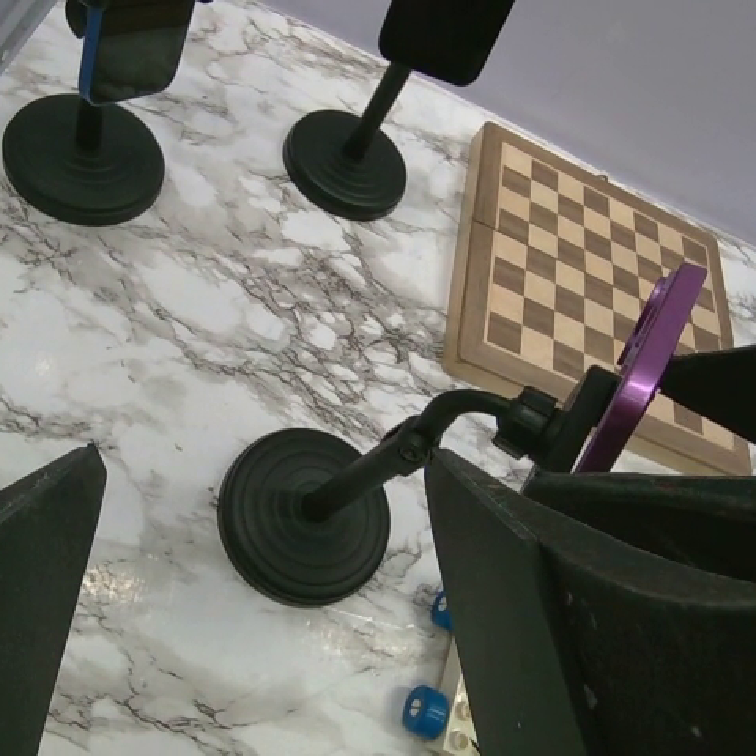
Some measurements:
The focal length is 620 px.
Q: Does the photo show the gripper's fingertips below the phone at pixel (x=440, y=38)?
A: Yes.
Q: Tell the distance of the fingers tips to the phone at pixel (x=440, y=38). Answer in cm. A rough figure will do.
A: approx 35 cm
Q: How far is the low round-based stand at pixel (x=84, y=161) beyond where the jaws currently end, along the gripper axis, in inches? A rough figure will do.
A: Roughly 13 in ahead of the tips.
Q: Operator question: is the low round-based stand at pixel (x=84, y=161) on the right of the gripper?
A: no
